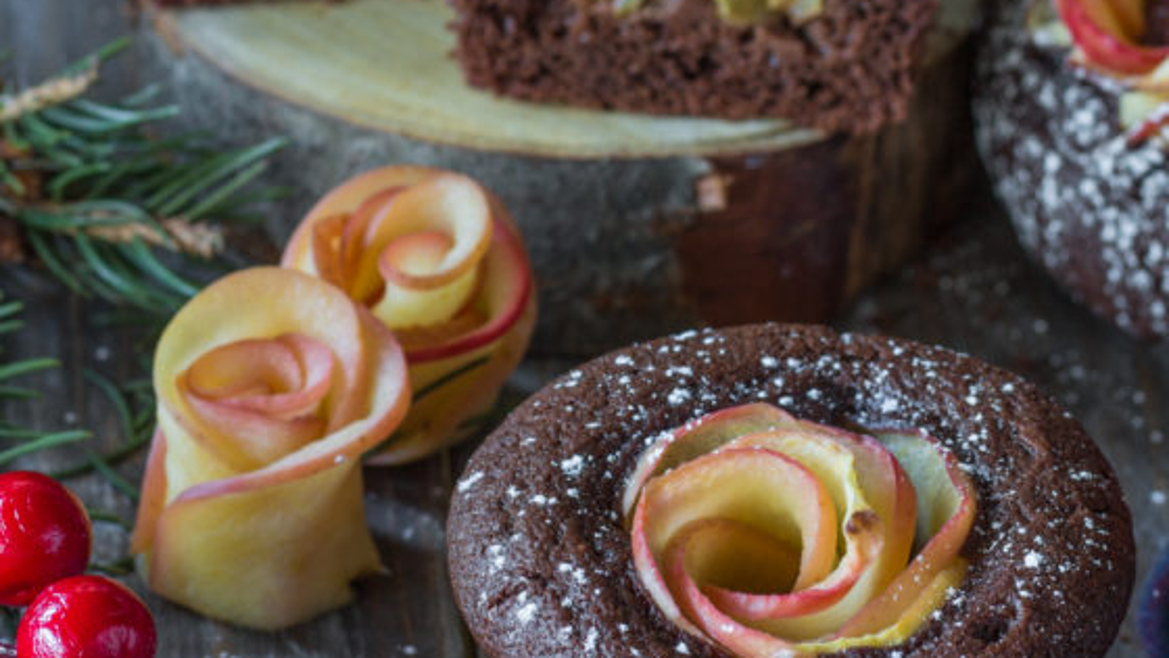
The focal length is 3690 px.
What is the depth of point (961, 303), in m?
0.515
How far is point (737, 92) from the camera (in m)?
0.492
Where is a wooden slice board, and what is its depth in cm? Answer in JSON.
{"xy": [573, 168], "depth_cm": 48.5}
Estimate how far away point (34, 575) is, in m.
0.423
